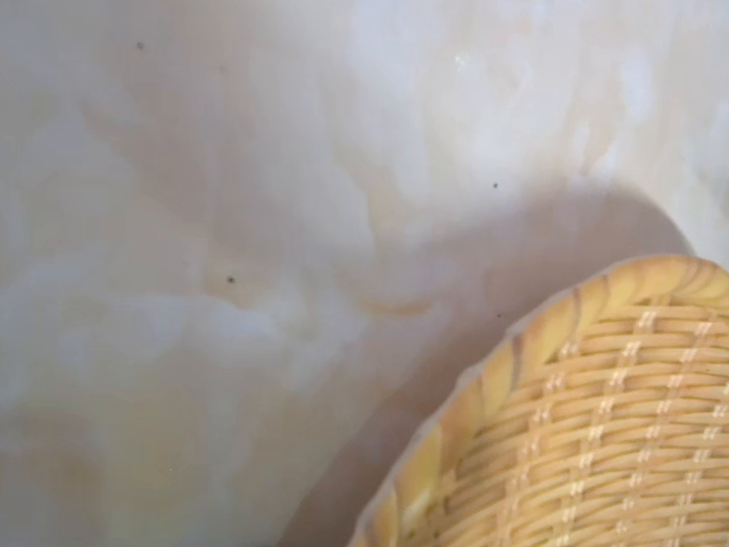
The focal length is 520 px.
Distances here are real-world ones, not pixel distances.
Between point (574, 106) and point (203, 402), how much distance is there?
96mm

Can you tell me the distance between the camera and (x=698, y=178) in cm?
14.6

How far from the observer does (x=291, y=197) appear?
0.285ft

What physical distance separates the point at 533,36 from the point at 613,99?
0.030 metres

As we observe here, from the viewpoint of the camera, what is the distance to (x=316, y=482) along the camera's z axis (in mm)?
101

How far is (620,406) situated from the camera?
0.385 feet

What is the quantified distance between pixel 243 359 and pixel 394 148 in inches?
1.70

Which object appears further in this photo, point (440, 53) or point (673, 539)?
point (673, 539)

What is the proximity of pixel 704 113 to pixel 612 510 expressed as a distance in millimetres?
106

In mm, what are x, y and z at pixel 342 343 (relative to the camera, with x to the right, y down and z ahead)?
(-4, 12, 97)

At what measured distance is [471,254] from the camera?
0.109 metres

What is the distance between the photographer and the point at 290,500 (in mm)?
99

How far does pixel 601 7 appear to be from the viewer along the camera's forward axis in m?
0.113

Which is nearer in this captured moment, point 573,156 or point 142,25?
point 142,25

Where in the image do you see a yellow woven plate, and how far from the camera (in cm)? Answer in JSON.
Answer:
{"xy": [573, 462], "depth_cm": 11.3}

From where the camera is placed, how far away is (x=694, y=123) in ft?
0.458

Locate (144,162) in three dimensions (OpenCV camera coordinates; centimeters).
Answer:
(-3.0, -1.4, 7.6)
